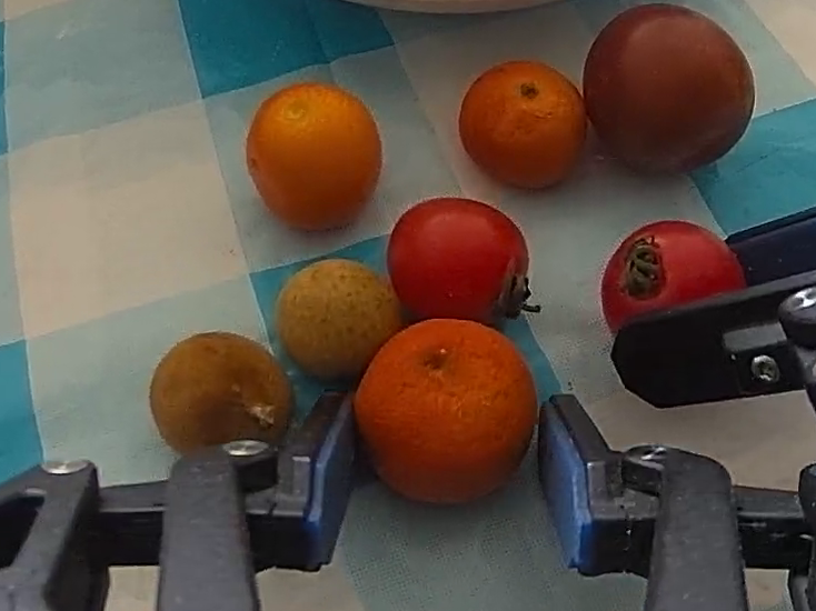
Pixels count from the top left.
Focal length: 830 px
Looking at a see-through print of this image from the printed side, is the mandarin seen at <445, 409> to the right or left of the red tomato seen at <667, 276>?
left
From the camera's view, which side of the red tomato seen at <667, 276> faces away from the mandarin seen at <445, 409>, right or left, so a sideways reach there won't hit the mandarin seen at <445, 409>?
right
If this photo were printed mirror-reversed across a two-page spread, which page would the dark red fruit seen at <669, 89> be on, right or left?
left
Where would the dark red fruit seen at <669, 89> land, top or bottom, once the image is given a quarter-turn clockwise?
bottom
